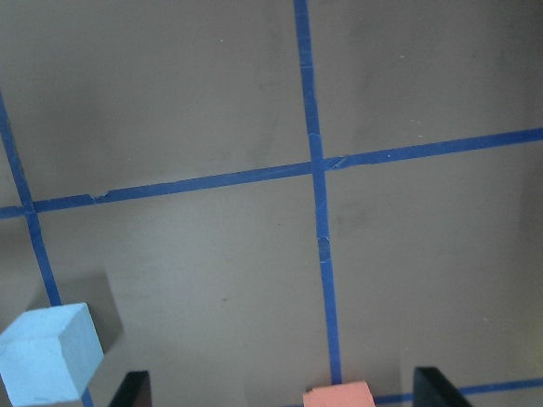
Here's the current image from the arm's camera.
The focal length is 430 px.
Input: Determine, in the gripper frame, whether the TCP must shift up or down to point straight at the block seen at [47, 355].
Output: Down.
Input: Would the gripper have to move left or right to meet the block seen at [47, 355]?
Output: Left.
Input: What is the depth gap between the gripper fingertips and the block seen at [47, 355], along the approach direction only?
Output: Approximately 17 cm.
